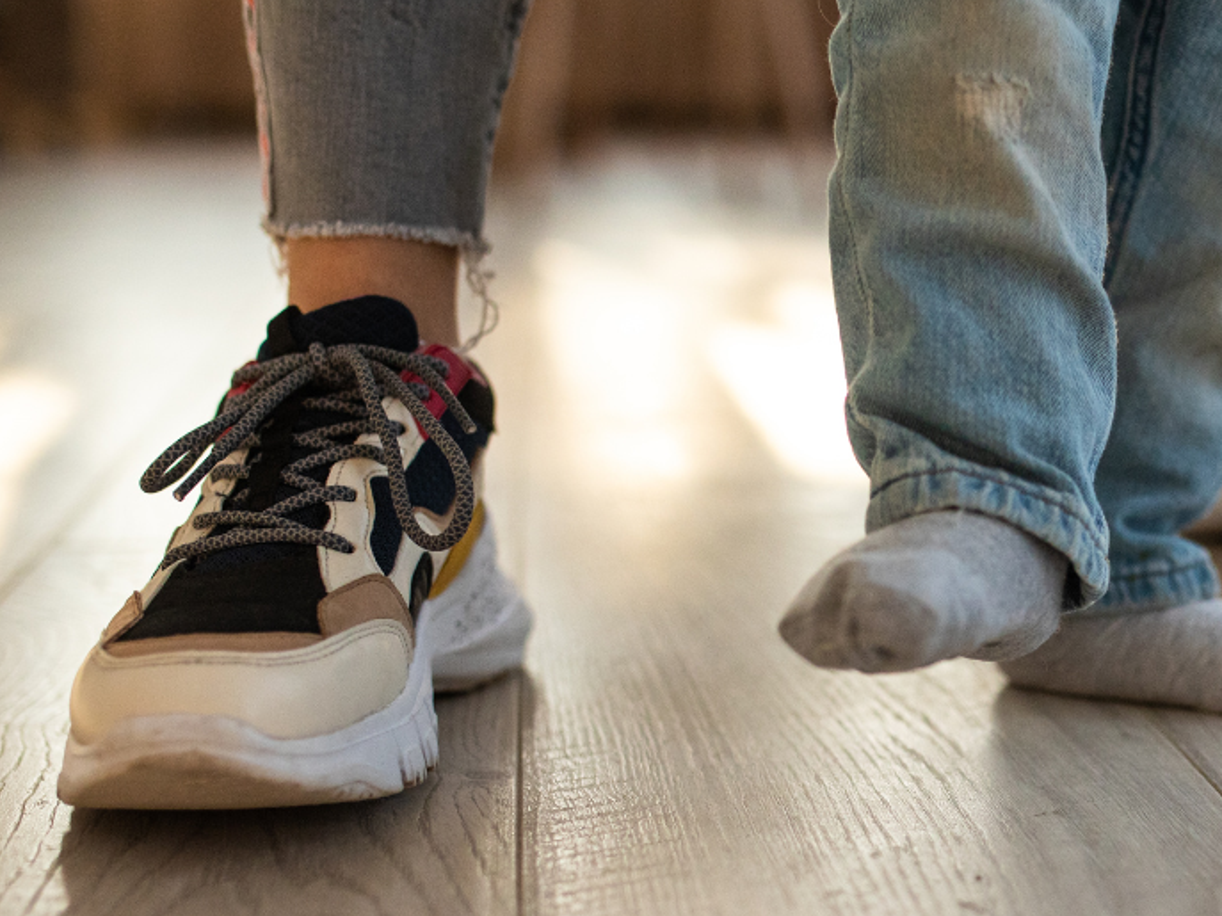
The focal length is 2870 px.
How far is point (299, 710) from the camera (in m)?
0.738
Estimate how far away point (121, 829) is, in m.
0.750
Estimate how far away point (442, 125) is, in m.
0.840
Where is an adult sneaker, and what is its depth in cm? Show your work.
Position in the image: (303, 580)
Endpoints: (180, 804), (436, 345)
Apparent size = √((436 − 180)² + (804 − 345)²) = 526 px
Actual size ≈ 14.2 cm
Depth = focal length × actual size / apparent size = 2870 × 14.2 / 526 = 77.5 cm
